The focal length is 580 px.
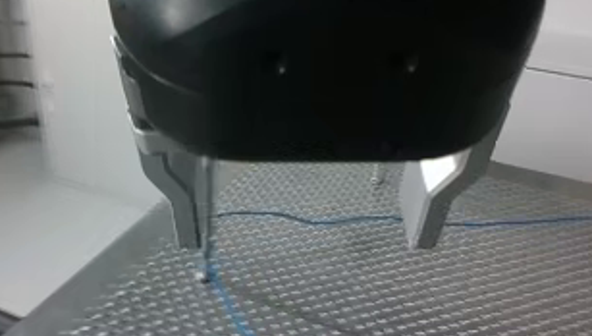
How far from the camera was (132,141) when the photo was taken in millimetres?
1852

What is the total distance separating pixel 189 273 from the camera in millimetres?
663

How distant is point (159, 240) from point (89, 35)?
121.5 centimetres

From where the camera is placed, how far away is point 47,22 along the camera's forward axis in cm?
177.2

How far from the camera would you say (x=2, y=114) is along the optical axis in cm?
225.8

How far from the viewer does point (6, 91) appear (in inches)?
87.36

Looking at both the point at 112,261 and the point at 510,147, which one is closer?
the point at 112,261

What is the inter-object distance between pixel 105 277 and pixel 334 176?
15.23 inches

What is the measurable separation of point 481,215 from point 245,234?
1.097 feet

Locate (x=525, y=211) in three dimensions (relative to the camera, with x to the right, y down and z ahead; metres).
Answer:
(0.325, 0.062, 0.852)

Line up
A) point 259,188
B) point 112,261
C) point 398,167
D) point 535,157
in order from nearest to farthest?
point 112,261
point 259,188
point 398,167
point 535,157

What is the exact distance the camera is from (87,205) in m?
1.95

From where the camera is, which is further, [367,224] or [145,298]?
[367,224]

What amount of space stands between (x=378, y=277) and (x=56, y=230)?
1410 millimetres

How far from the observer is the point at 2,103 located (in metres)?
2.24

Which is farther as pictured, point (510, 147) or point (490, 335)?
point (510, 147)

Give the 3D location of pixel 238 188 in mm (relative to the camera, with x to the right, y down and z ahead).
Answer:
(-83, 29, 838)

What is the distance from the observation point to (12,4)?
204.2 cm

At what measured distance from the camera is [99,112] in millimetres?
1854

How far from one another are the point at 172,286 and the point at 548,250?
0.48m

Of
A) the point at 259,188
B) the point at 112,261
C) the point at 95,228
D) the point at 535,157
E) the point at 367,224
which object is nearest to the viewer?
the point at 112,261

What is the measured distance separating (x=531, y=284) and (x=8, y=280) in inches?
55.48

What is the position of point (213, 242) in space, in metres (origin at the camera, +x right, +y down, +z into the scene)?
(-0.103, 0.092, 0.718)
